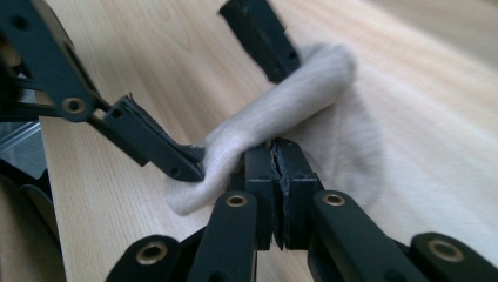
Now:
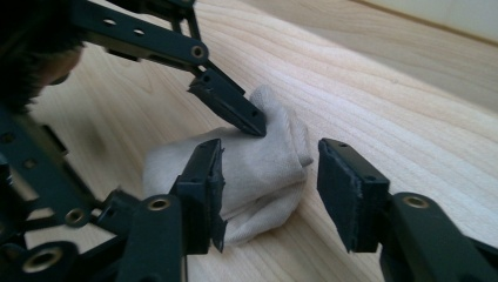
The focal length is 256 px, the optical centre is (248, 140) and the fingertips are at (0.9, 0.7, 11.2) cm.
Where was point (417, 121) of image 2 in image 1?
[492, 117]
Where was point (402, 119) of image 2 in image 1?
[473, 113]
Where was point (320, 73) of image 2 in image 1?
[381, 51]
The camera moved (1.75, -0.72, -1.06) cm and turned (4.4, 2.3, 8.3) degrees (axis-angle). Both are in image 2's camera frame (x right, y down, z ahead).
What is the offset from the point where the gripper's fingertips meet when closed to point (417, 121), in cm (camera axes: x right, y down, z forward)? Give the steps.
Match in image 1: (492, 117)
Lens distortion: small
With the camera's turn undone = (492, 117) rotated by (-4.4, -2.3, -8.3) degrees = (467, 104)
Parallax in x = 467 - 417 = 50 px
Pixels from centre = 467 - 248 = 219 px
Depth = (focal length * move right - pixels from centre * move ahead) / parallax = (256 * 1.75 - 219 * (-1.06)) / 50 = (448 - (-232.14)) / 50 = 680.14 / 50 = 13.6 cm
Right of the camera = (x - centre x) * depth / focal length = (417 - 248) * 13.6 / 256 = 9.0 cm
Down from the camera = (y - centre y) * depth / focal length = (121 - 140) * 13.6 / 256 = -1.0 cm
Offset = (right, down, depth) - fingertips = (9.0, -1.0, 13.6) - (0.9, 0.7, 11.2) = (8.1, -1.7, 2.4) cm
Would the fingertips close on that exact spot? no
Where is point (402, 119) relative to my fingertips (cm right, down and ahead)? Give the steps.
Match in image 1: (473, 113)
Lens distortion: small
With the camera's turn undone = (473, 113) rotated by (-4.4, -2.3, -8.3) degrees = (449, 103)
Parallax in x = 449 - 402 = 47 px
Pixels from centre = 449 - 248 = 201 px
Depth = (focal length * move right - pixels from centre * move ahead) / parallax = (256 * 1.75 - 201 * (-1.06)) / 47 = (448 - (-213.06)) / 47 = 661.06 / 47 = 14.1 cm
Right of the camera = (x - centre x) * depth / focal length = (402 - 248) * 14.1 / 256 = 8.5 cm
Down from the camera = (y - centre y) * depth / focal length = (119 - 140) * 14.1 / 256 = -1.2 cm
Offset = (right, down, depth) - fingertips = (8.5, -1.2, 14.1) - (0.9, 0.7, 11.2) = (7.6, -1.9, 2.9) cm
Would the fingertips close on that exact spot? no
